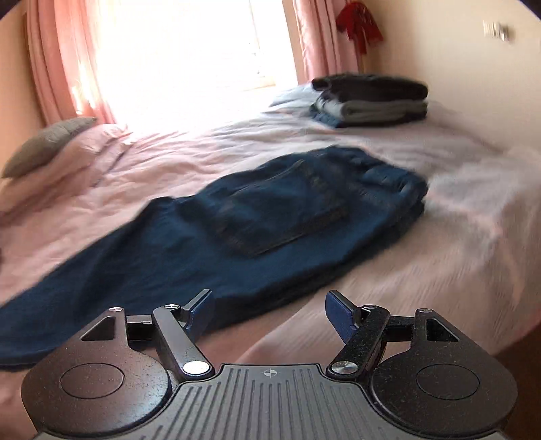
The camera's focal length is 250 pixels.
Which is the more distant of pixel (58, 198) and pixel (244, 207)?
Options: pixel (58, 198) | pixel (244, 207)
pixel (58, 198)
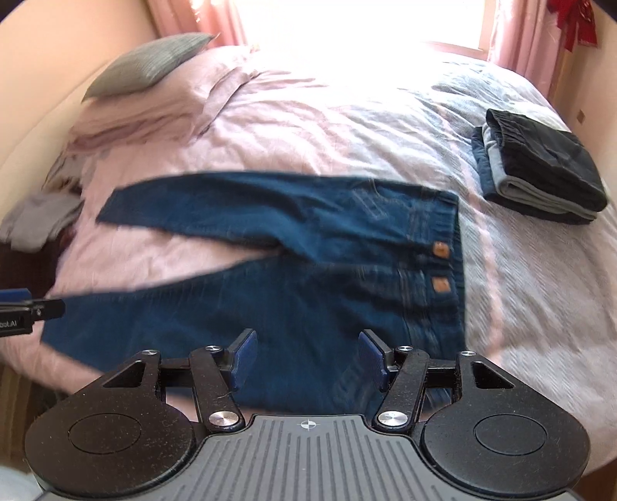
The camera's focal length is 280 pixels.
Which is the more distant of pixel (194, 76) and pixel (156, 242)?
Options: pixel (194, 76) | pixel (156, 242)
pixel (194, 76)
